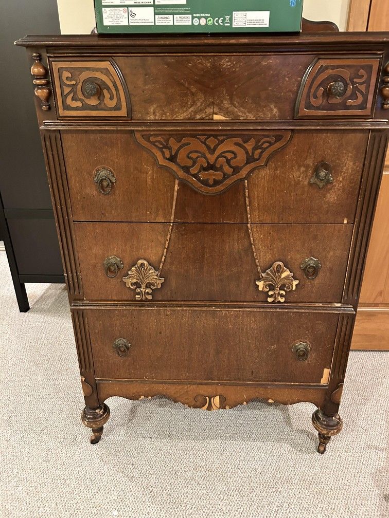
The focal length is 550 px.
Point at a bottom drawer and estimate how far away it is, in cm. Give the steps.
Position in the image: (213, 343)
Edges: (90, 341), (333, 345)
Span in the image = √((333 - 90)² + (345 - 341)²) = 243 px
Physical span ≈ 72.8 cm
Distance = focal length · physical span / span in the image = 550 · 72.8 / 243 = 164.8 cm
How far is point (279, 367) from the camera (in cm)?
166.8
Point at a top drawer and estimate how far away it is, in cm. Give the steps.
Position in the image: (216, 87)
Edges: (55, 87), (374, 87)
Span in the image = 374 - 55 = 319 px
Physical span ≈ 78.9 cm
Distance = focal length · physical span / span in the image = 550 · 78.9 / 319 = 136.0 cm
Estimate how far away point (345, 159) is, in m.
1.416
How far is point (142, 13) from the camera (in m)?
1.315
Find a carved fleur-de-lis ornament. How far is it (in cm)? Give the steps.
Position in the image: (277, 282)
Edges: (267, 301), (286, 267)
Span in the image = √((286 - 267)² + (301 - 267)²) = 39 px
Physical span ≈ 10.9 cm
Distance = focal length · physical span / span in the image = 550 · 10.9 / 39 = 153.7 cm
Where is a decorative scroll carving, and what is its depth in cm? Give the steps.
Position in the image: (212, 155)
Edges: (139, 143), (288, 140)
Span in the image = √((288 - 139)² + (143 - 140)²) = 149 px
Physical span ≈ 38.7 cm
Distance = focal length · physical span / span in the image = 550 · 38.7 / 149 = 142.9 cm
